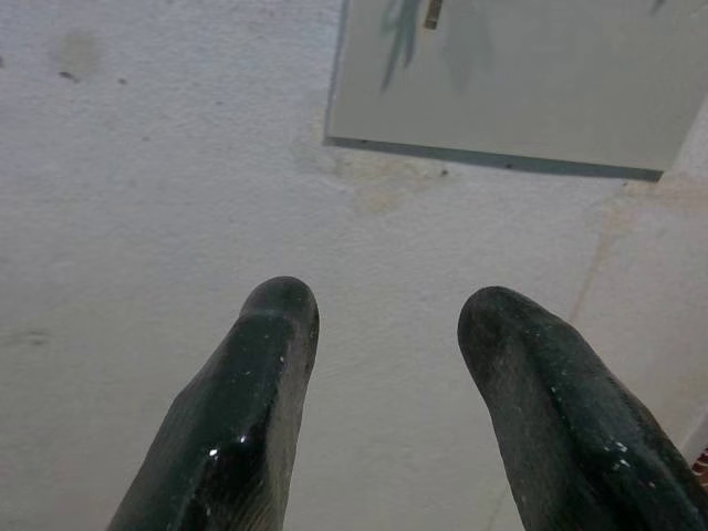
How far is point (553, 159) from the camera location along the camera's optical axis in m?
0.342

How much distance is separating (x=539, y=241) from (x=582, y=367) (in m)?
0.335

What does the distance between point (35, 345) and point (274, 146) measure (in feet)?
0.720

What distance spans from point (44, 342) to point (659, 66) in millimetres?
480

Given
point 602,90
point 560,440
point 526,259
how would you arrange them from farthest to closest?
1. point 526,259
2. point 602,90
3. point 560,440

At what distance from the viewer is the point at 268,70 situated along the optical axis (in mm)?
264

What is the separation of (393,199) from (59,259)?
0.227m

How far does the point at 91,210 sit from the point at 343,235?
6.50 inches

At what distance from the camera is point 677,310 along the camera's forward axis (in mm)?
474

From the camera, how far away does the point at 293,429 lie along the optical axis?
7.7cm

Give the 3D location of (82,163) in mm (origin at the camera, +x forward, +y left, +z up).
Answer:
(264, 166, 60)

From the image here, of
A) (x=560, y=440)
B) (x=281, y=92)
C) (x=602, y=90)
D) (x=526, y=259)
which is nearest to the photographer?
(x=560, y=440)

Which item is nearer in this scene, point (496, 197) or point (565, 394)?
point (565, 394)

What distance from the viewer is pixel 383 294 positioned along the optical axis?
0.368 meters

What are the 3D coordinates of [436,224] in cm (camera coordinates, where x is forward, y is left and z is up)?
(34.7, -5.7, 3.1)

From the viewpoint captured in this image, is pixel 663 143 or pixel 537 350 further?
pixel 663 143

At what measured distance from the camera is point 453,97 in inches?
11.73

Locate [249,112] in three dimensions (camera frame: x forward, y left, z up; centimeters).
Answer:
(27.3, 6.9, 9.2)

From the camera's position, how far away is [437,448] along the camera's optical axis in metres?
0.481

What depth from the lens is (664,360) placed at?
1.681 ft

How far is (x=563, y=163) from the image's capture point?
0.346 meters

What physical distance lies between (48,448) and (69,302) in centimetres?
14.0

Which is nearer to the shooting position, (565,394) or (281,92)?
(565,394)
